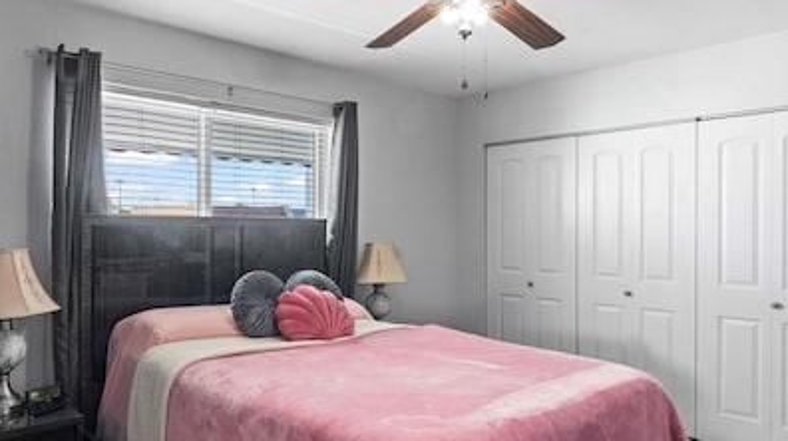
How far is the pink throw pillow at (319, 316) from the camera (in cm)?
301.0
